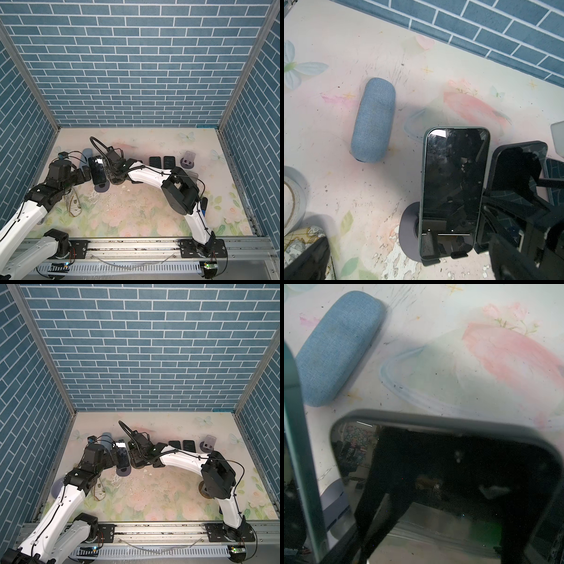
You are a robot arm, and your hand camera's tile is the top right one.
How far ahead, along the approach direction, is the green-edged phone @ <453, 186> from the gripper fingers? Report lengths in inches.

3.0

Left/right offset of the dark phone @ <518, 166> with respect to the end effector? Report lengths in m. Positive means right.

+0.134

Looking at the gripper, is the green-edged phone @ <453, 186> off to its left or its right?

right

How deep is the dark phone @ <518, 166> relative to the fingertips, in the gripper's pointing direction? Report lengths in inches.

4.0

